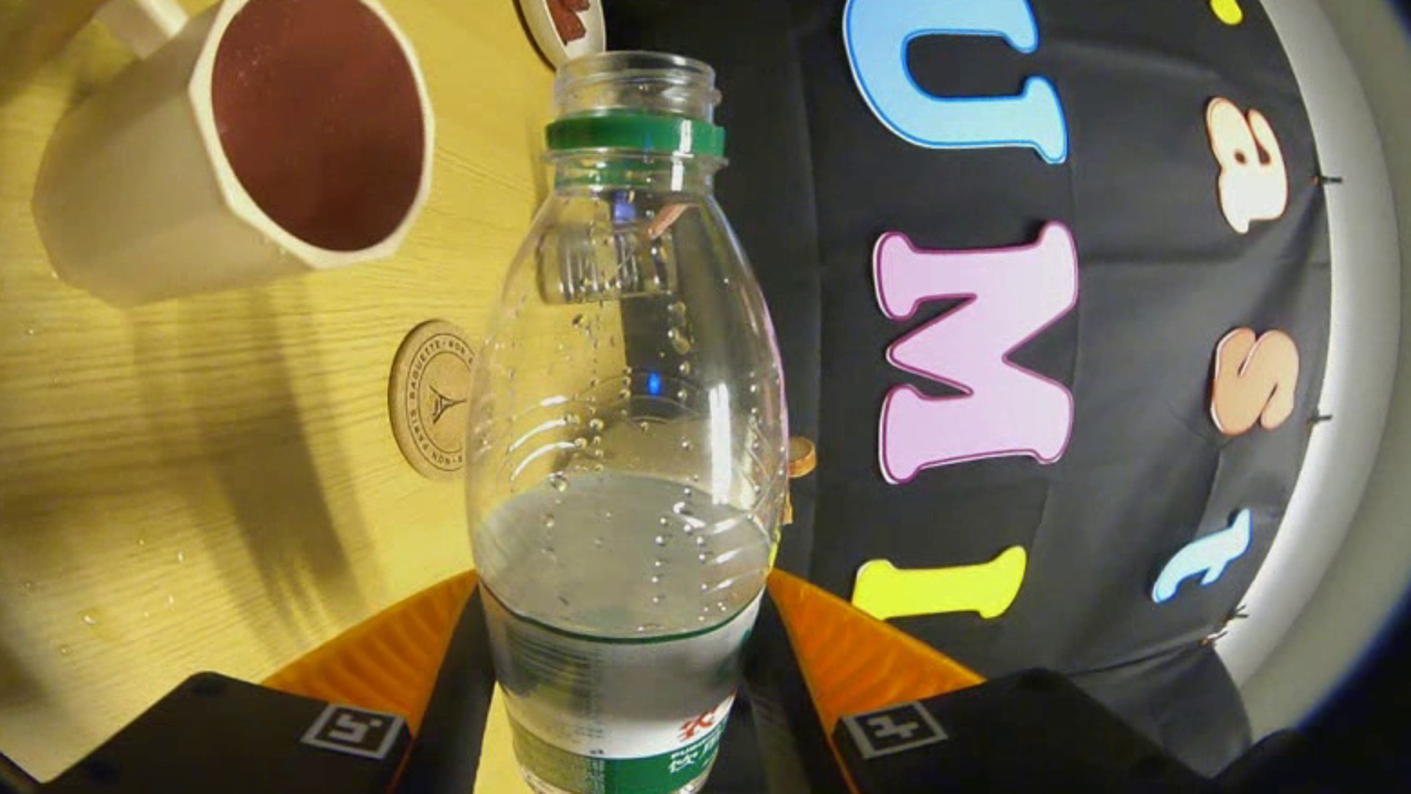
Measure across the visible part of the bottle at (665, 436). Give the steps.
Actual size ≈ 5.4 cm
Edges: (470, 436), (785, 436)
Size in the image = 785 - 470 = 315 px
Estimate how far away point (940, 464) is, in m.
0.697
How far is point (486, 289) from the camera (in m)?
0.378
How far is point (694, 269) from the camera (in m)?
0.093
